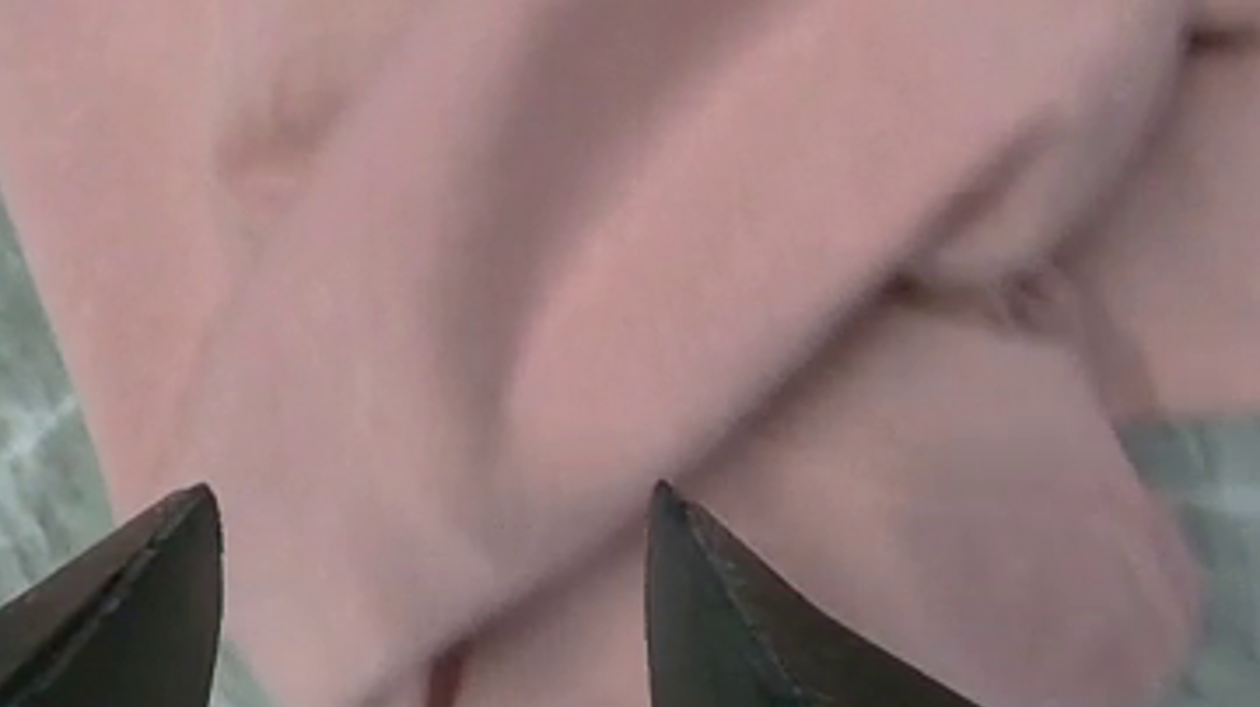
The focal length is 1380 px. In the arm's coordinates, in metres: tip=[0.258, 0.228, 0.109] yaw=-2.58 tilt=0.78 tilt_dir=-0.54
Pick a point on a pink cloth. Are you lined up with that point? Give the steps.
Pink cloth: pixel (803, 19)
Where the gripper would land if it went straight down: (536, 453)
Error right in the picture ≈ 0.030 m
Error up in the picture ≈ 0.055 m
Picture right, in the arm's axes = (cos(yaw), sin(yaw)) = (cos(-2.58), sin(-2.58)) = (-0.846, -0.533)
Picture up, in the arm's axes = (-sin(yaw), cos(yaw)) = (0.533, -0.846)
Move = error right · picture right + error up · picture up = 0.030 · (-0.846, -0.533) + 0.055 · (0.533, -0.846) = (0.004, -0.063) m
New position = tip + move = (0.258, 0.228) + (0.004, -0.063) = (0.262, 0.165) m
Distance to move = √(0.004² + (-0.063)²) = 0.063 m
Lined up (within 0.02 m)? 0.063 ≥ 0.02, so no
